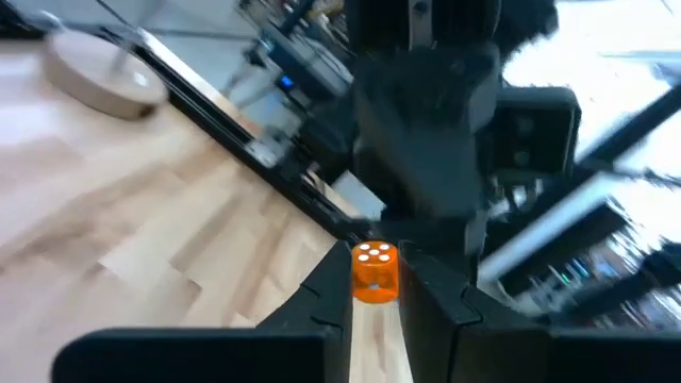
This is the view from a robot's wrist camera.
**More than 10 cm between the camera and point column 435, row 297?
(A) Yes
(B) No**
B

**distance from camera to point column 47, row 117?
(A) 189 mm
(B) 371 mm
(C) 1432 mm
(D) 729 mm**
B

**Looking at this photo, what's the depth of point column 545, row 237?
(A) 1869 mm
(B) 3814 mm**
B

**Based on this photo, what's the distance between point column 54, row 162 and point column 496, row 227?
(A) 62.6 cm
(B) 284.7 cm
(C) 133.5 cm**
A

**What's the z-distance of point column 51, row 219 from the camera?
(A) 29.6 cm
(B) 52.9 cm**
A

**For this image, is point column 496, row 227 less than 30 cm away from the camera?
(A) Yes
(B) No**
B

